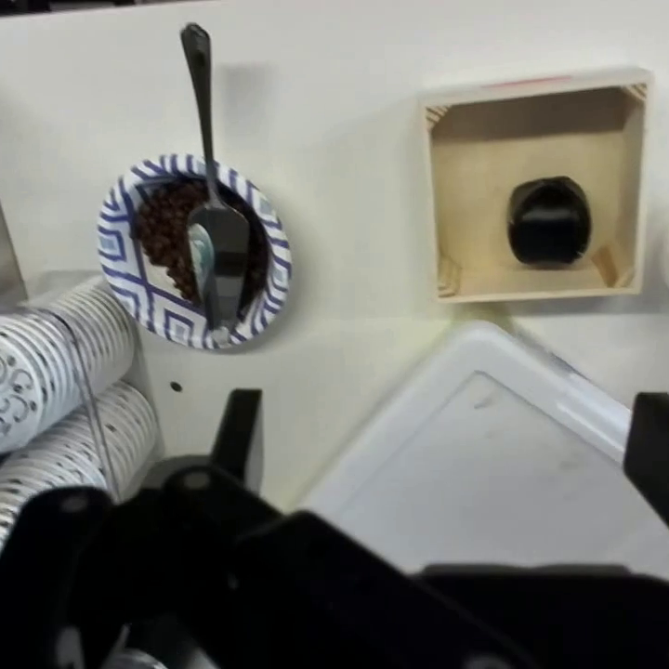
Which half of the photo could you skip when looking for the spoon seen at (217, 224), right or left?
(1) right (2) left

(1)

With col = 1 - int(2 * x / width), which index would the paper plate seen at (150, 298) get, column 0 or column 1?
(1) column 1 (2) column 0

(1)

